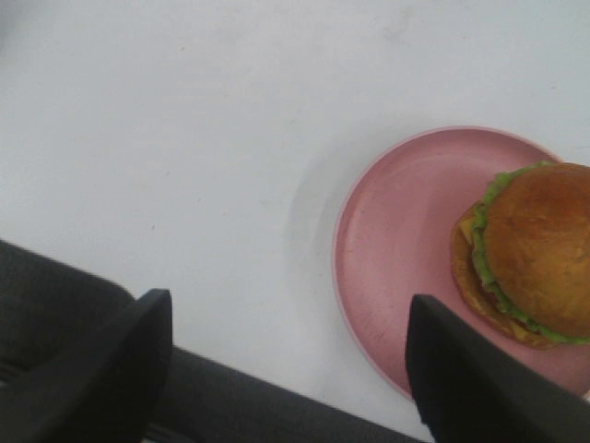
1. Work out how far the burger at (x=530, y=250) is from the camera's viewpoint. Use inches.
Roughly 10.2 in.
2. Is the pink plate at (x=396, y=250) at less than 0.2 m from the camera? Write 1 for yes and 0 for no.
0
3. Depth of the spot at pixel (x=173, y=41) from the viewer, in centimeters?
It's roughly 39.0 cm from the lens.
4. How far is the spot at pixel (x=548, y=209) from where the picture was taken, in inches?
Close to 10.3 in.
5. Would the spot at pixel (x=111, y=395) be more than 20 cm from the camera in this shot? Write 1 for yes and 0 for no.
0
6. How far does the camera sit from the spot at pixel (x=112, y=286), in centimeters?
Approximately 32.8 cm.
